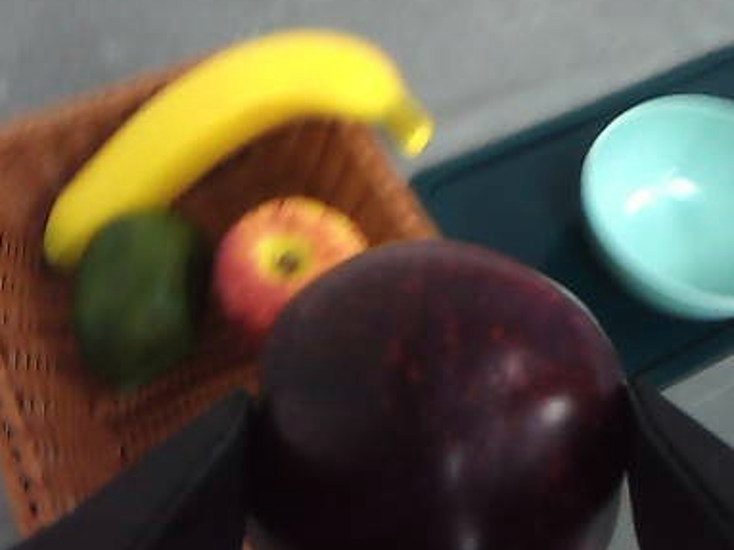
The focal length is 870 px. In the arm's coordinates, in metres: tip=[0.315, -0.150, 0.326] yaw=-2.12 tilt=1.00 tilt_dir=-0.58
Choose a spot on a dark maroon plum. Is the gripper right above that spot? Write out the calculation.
Dark maroon plum: at (439, 443)
Spot straight below the gripper: (448, 411)
Gap right in the picture ≈ -0.002 m
Gap up in the picture ≈ -0.013 m
Picture right, in the arm's axes = (cos(yaw), sin(yaw)) = (cos(-2.12), sin(-2.12)) = (-0.522, -0.853)
Picture up, in the arm's axes = (-sin(yaw), cos(yaw)) = (0.853, -0.522)
Move = gap right * picture right + gap up * picture up = -0.002 * (-0.522, -0.853) + (-0.013) * (0.853, -0.522) = (-0.010, 0.008) m
Goal = tip + move = (0.315, -0.150) + (-0.010, 0.008) = (0.305, -0.142) m
Length of the move = sqrt((-0.010)^2 + 0.008^2) = 0.013 m
Lined up (within 0.02 m)? 0.013 < 0.02, so yes
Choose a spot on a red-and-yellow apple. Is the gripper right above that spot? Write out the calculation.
Red-and-yellow apple: at (284, 263)
Spot straight below the gripper: (448, 411)
Gap right in the picture ≈ -0.060 m
Gap up in the picture ≈ 0.151 m
Picture right, in the arm's axes = (cos(yaw), sin(yaw)) = (cos(-2.12), sin(-2.12)) = (-0.522, -0.853)
Picture up, in the arm's axes = (-sin(yaw), cos(yaw)) = (0.853, -0.522)
Move = gap right * picture right + gap up * picture up = -0.060 * (-0.522, -0.853) + 0.151 * (0.853, -0.522) = (0.160, -0.028) m
Goal = tip + move = (0.315, -0.150) + (0.160, -0.028) = (0.475, -0.178) m
Length of the move = sqrt(0.160^2 + (-0.028)^2) = 0.162 m
Lined up (within 0.02 m)? 0.162 >= 0.02, so no
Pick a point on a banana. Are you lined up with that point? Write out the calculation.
Banana: at (227, 117)
Spot straight below the gripper: (448, 411)
Gap right in the picture ≈ -0.092 m
Gap up in the picture ≈ 0.223 m
Picture right, in the arm's axes = (cos(yaw), sin(yaw)) = (cos(-2.12), sin(-2.12)) = (-0.522, -0.853)
Picture up, in the arm's axes = (-sin(yaw), cos(yaw)) = (0.853, -0.522)
Move = gap right * picture right + gap up * picture up = -0.092 * (-0.522, -0.853) + 0.223 * (0.853, -0.522) = (0.238, -0.038) m
Goal = tip + move = (0.315, -0.150) + (0.238, -0.038) = (0.553, -0.188) m
Length of the move = sqrt(0.238^2 + (-0.038)^2) = 0.241 m
Lined up (within 0.02 m)? 0.241 >= 0.02, so no
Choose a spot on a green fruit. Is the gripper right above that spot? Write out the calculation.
Green fruit: at (138, 292)
Spot straight below the gripper: (448, 411)
Gap right in the picture ≈ -0.122 m
Gap up in the picture ≈ 0.144 m
Picture right, in the arm's axes = (cos(yaw), sin(yaw)) = (cos(-2.12), sin(-2.12)) = (-0.522, -0.853)
Picture up, in the arm's axes = (-sin(yaw), cos(yaw)) = (0.853, -0.522)
Move = gap right * picture right + gap up * picture up = -0.122 * (-0.522, -0.853) + 0.144 * (0.853, -0.522) = (0.187, 0.029) m
Goal = tip + move = (0.315, -0.150) + (0.187, 0.029) = (0.502, -0.121) m
Length of the move = sqrt(0.187^2 + 0.029^2) = 0.189 m
Lined up (within 0.02 m)? 0.189 >= 0.02, so no
